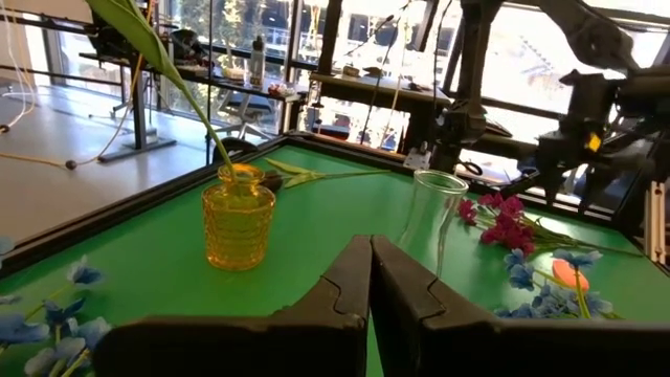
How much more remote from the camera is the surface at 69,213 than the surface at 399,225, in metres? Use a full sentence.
Taking the surface at 399,225 as the reference, the surface at 69,213 is farther away by 1.436 m.

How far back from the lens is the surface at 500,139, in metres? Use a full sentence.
The distance between the lens and the surface at 500,139 is 1.082 m.

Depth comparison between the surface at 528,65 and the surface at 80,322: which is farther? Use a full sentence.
Of the surface at 528,65 and the surface at 80,322, the more remote from the camera is the surface at 528,65.

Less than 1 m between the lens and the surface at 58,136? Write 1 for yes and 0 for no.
0

